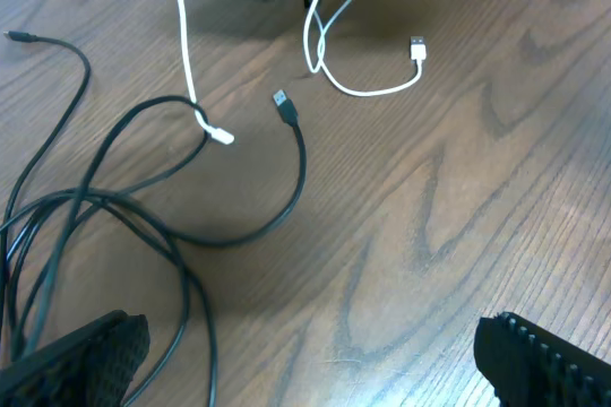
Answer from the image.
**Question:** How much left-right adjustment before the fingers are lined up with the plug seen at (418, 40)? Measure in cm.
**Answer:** Right: 10.5 cm

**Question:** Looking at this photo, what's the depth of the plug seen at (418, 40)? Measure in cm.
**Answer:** 36.7 cm

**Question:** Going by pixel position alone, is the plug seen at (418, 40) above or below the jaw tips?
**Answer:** Above

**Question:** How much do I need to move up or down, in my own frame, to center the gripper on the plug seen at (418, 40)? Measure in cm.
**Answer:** Up: 5.9 cm

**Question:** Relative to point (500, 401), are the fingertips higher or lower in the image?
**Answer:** Higher

